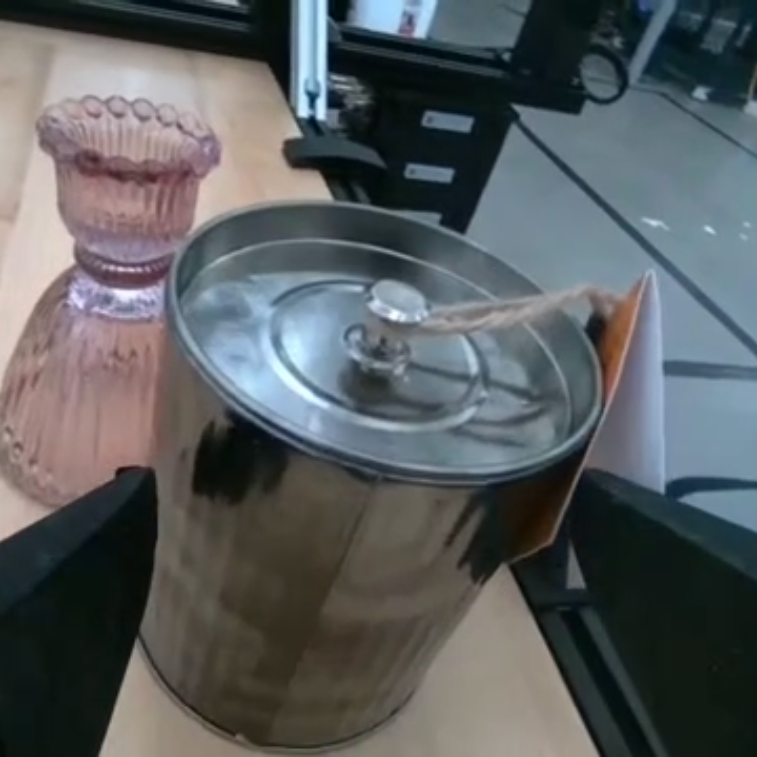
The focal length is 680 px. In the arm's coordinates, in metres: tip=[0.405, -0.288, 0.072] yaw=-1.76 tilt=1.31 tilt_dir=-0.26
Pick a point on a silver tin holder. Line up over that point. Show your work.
Silver tin holder: pixel (366, 463)
Where the gripper would land: (371, 504)
Error right in the image ≈ -0.006 m
Error up in the image ≈ -0.007 m (measured parallel to the ground, though from here the point appears above the landing spot)
Image right, in the arm's axes = (cos(yaw), sin(yaw)) = (cos(-1.76), sin(-1.76)) = (-0.188, -0.982)
Image up, in the arm's axes = (-sin(yaw), cos(yaw)) = (0.982, -0.188)
Move = error right · image right + error up · image up = -0.006 · (-0.188, -0.982) + (-0.007) · (0.982, -0.188) = (-0.006, 0.007) m
New position = tip + move = (0.405, -0.288) + (-0.006, 0.007) = (0.399, -0.281) m
Length of the move = √((-0.006)² + 0.007²) = 0.009 m
Lined up before the move (within 0.02 m)? 0.009 < 0.02, so yes
